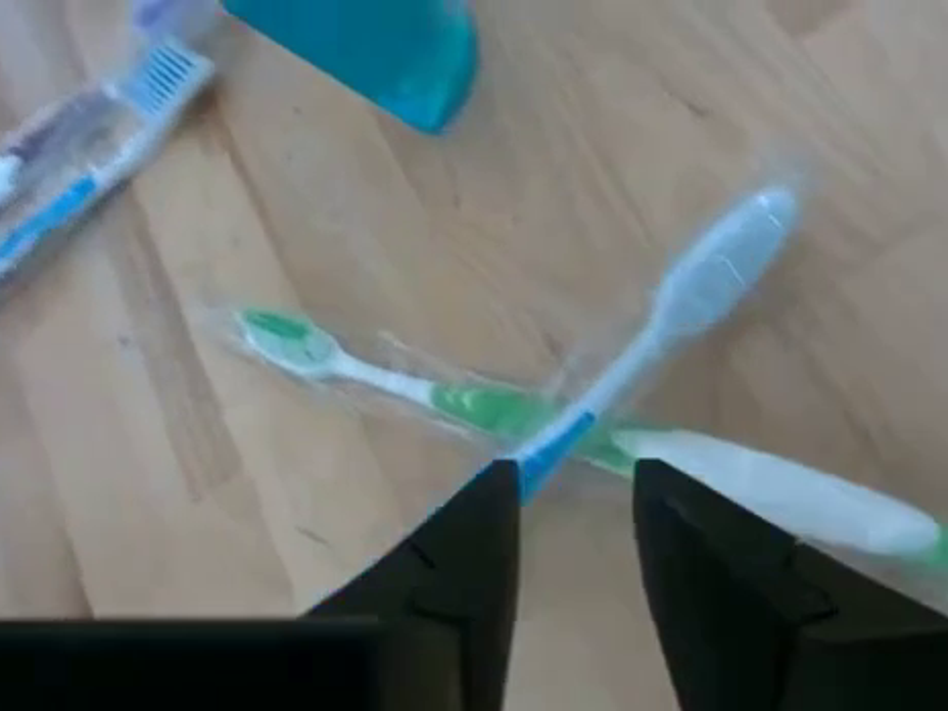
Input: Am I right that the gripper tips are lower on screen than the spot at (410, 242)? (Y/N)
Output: Y
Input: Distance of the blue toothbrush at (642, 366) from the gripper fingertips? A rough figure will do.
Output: 5 centimeters
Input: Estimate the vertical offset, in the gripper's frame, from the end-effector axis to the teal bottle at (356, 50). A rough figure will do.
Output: up by 7 centimeters
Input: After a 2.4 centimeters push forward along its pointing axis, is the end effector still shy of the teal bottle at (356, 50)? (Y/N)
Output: Y
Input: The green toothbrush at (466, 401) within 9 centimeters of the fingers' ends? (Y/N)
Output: Y
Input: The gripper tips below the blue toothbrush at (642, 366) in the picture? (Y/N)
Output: Y
